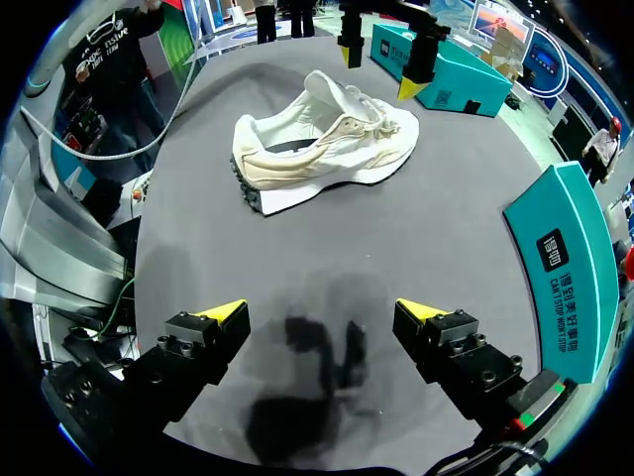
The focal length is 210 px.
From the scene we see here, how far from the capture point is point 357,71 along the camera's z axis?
469 millimetres

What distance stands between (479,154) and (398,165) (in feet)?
0.776

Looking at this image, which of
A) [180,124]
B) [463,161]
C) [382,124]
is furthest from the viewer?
[180,124]

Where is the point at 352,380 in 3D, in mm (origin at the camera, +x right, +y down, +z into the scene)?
(34, 168, 185)

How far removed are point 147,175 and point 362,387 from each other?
0.908 metres

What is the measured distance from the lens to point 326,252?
0.824 feet

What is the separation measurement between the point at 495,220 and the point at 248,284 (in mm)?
394

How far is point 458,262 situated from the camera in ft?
0.788

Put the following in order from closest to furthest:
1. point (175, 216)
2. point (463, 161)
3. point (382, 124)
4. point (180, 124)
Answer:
point (382, 124) → point (175, 216) → point (463, 161) → point (180, 124)

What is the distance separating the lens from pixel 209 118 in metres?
0.384

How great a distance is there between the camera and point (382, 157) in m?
0.266

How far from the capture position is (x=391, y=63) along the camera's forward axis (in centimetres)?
44.3

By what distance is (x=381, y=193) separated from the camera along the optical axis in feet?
0.940

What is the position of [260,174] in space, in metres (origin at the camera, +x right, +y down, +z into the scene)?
(-0.066, -0.058, 0.215)

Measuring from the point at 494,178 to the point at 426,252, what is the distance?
257 mm

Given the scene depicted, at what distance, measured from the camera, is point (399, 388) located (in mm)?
177

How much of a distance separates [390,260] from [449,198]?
0.149 m

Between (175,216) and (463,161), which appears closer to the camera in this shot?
(175,216)

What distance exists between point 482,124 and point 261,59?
74.4 centimetres

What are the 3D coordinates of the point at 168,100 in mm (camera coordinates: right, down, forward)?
(-2141, -1789, 1959)

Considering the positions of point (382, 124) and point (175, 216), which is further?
point (175, 216)

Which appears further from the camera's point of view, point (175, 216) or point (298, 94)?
point (298, 94)

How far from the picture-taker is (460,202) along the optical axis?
281 millimetres
